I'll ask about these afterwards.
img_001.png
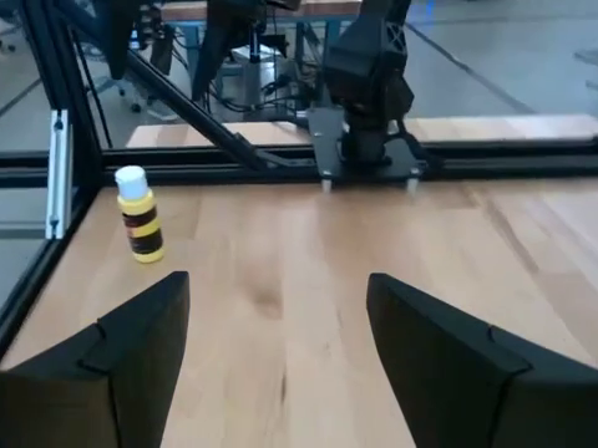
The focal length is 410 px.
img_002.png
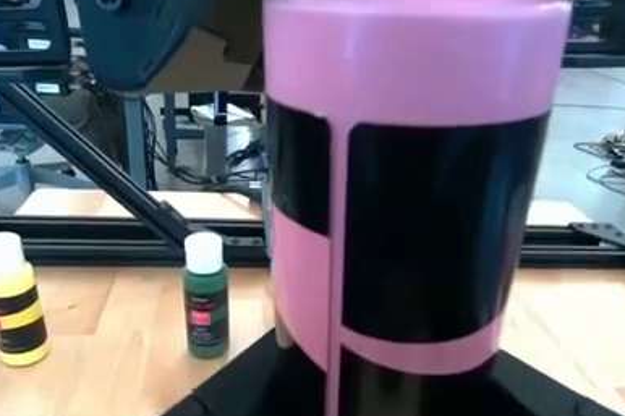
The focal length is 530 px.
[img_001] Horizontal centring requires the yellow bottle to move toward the right.
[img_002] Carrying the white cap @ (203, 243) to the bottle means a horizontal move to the left in the frame.
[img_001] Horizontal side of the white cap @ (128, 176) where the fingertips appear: right
